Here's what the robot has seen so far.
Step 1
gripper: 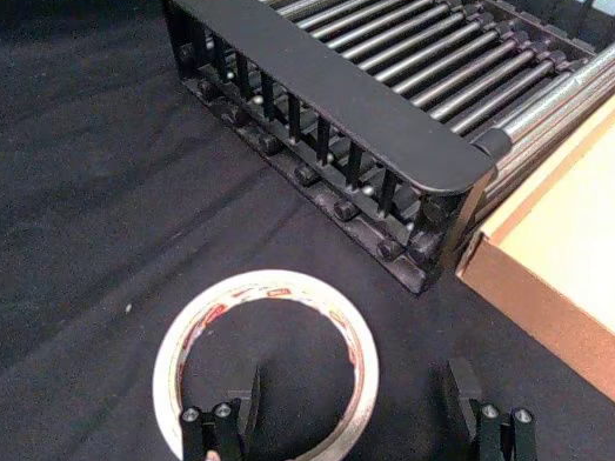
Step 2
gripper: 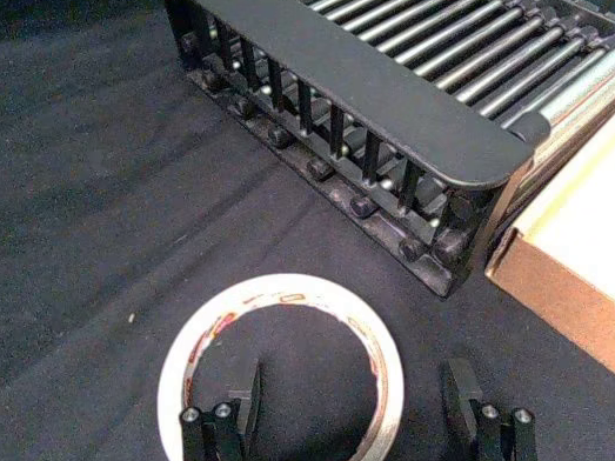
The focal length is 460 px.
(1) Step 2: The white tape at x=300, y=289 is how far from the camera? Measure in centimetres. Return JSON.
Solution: {"value_cm": 20.1}
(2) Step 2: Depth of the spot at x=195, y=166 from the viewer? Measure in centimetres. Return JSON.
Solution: {"value_cm": 25.8}
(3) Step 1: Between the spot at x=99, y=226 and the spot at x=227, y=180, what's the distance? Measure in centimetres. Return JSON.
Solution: {"value_cm": 7.2}
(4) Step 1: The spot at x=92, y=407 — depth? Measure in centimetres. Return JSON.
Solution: {"value_cm": 19.5}
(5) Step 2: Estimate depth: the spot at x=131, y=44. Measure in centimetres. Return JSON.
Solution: {"value_cm": 32.8}
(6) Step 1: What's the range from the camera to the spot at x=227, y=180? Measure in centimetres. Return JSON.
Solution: {"value_cm": 27.0}
